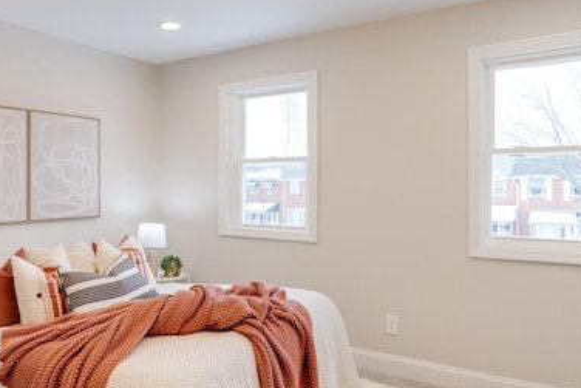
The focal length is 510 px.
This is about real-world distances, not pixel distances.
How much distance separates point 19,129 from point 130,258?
1.33m

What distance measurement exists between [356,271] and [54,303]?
2132mm

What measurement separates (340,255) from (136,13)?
2.26 m

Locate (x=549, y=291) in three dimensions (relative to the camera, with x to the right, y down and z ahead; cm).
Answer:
(152, 58, 330)

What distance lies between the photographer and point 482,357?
11.4 ft

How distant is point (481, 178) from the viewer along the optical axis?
3479 millimetres

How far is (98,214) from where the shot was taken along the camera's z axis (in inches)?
163

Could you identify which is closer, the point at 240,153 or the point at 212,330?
the point at 212,330

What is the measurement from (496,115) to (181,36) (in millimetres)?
2298

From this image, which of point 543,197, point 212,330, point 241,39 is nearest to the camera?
point 212,330

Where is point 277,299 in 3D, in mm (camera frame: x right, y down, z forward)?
(-81, 574, 2808)

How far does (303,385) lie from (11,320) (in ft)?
5.29

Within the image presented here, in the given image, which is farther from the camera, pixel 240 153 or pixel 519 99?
pixel 240 153

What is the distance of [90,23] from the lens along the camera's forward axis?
11.6 ft

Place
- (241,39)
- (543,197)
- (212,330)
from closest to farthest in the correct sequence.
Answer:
(212,330)
(543,197)
(241,39)

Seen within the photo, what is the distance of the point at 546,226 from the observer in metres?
3.40

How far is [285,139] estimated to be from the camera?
4.28m

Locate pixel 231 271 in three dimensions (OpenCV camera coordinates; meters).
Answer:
(-0.52, 0.67, 4.39)

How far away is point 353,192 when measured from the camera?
3.87m

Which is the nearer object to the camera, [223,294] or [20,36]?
[223,294]

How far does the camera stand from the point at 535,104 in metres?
3.44

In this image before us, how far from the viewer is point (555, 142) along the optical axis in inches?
133

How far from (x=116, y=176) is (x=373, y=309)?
7.80 feet
